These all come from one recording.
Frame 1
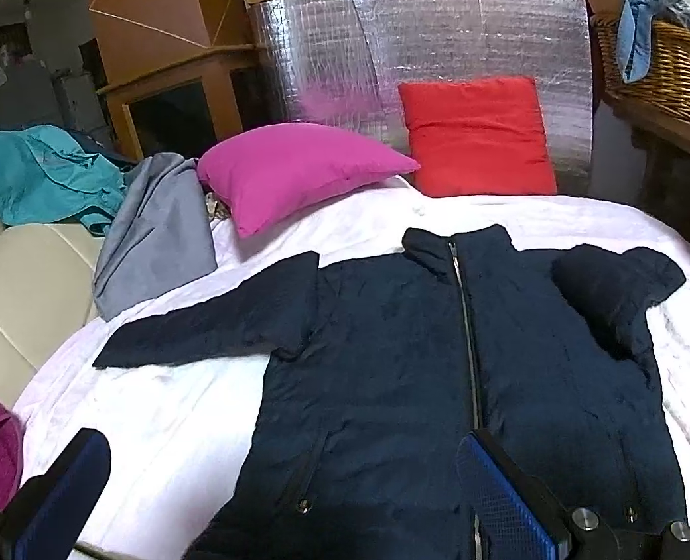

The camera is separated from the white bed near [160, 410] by 46 centimetres.
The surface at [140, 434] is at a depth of 43 centimetres.
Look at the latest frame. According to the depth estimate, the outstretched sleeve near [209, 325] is 53 centimetres from the camera.
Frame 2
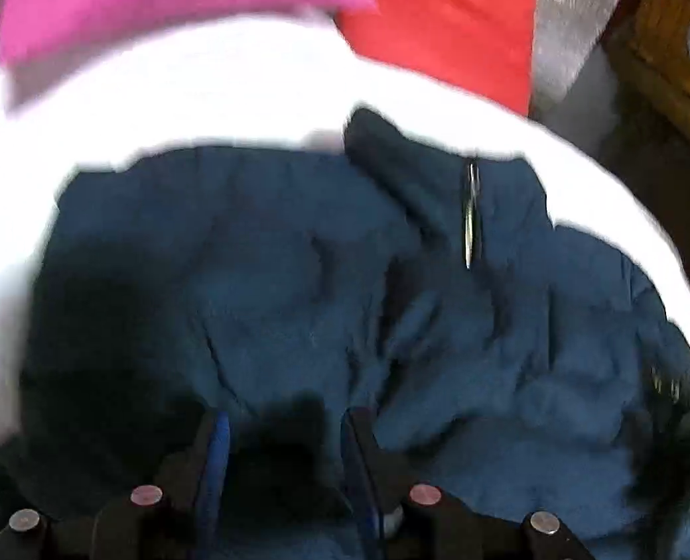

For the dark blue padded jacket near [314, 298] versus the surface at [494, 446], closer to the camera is the surface at [494, 446].
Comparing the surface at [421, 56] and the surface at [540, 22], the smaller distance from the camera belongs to the surface at [421, 56].
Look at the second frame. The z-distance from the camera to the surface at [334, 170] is 27 centimetres.
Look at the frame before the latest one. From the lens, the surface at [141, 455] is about 40 centimetres away.
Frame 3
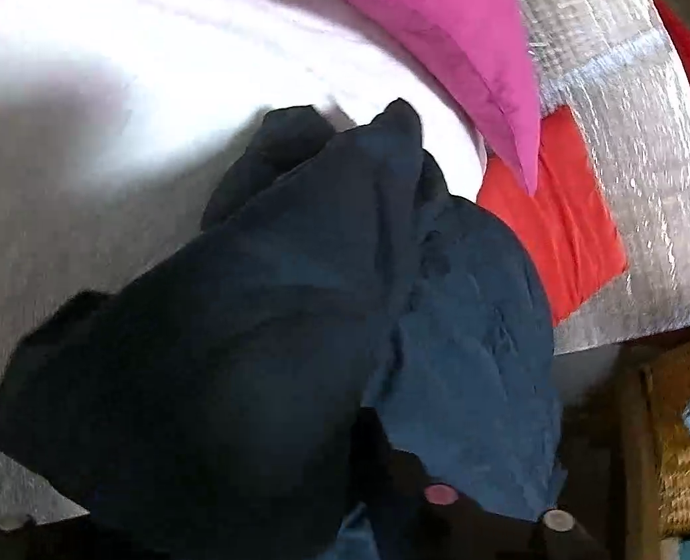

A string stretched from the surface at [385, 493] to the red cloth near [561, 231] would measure 85 centimetres.
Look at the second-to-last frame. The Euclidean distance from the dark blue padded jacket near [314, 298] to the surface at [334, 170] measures 14 centimetres.
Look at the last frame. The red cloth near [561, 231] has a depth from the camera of 78 centimetres.
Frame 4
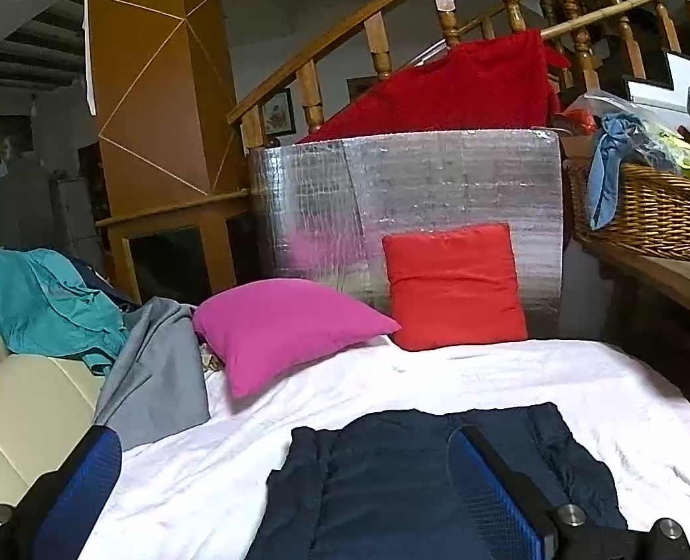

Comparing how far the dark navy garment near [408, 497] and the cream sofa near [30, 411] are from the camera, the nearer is the dark navy garment.
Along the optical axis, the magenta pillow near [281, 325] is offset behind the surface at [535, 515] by 78 centimetres.
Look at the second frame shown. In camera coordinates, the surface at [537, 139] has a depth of 60 centimetres.
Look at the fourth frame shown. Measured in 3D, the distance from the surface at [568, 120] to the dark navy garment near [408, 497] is 100 centimetres.
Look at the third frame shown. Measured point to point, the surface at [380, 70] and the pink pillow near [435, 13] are 10 centimetres apart.
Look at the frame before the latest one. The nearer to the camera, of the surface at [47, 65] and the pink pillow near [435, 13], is the surface at [47, 65].
